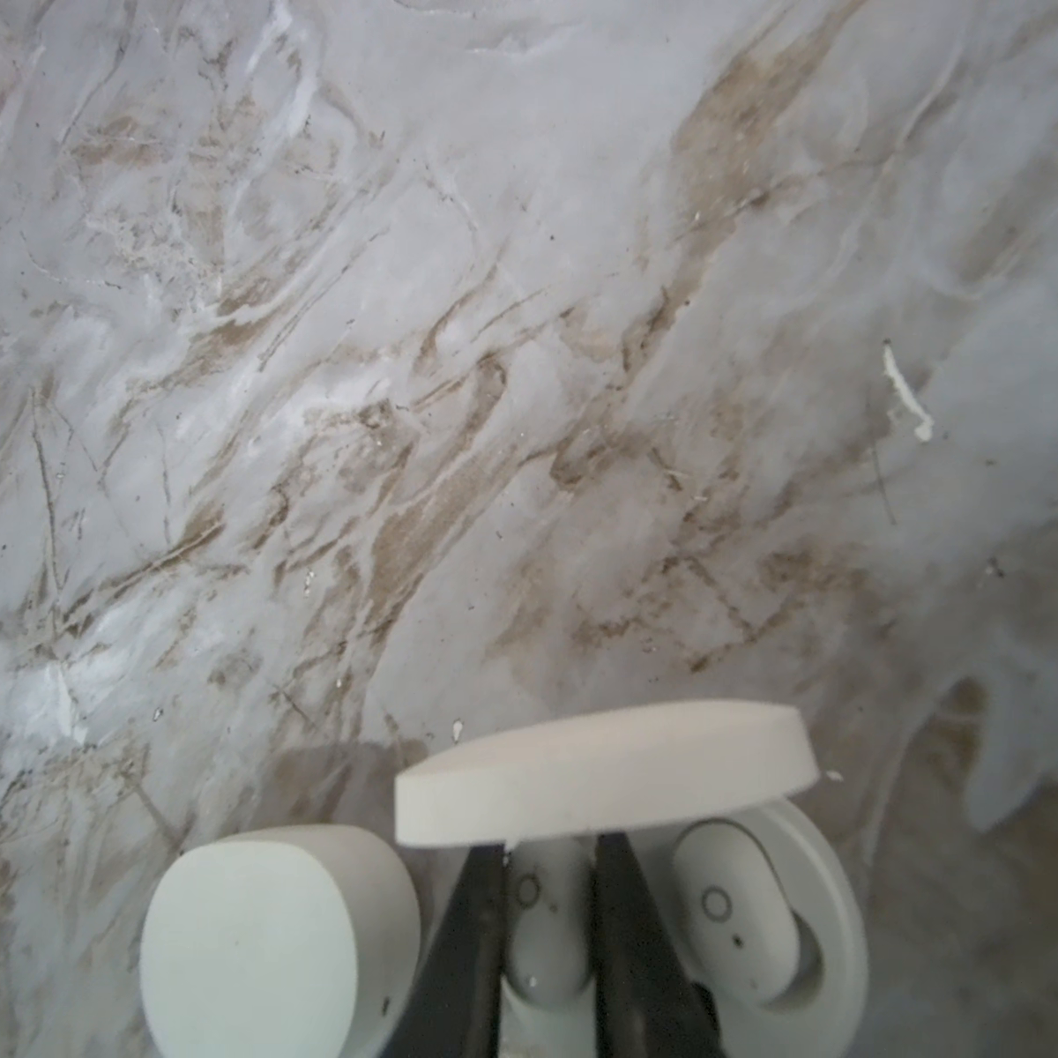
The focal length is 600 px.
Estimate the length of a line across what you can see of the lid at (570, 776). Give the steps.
Real size ~ 5.3 cm
Endpoints: (396, 802), (809, 742)
Size in pixels = sqrt((809 - 396)**2 + (802 - 742)**2) = 417 px
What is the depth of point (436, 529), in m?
0.147
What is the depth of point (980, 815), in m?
0.093
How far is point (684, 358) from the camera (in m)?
0.128
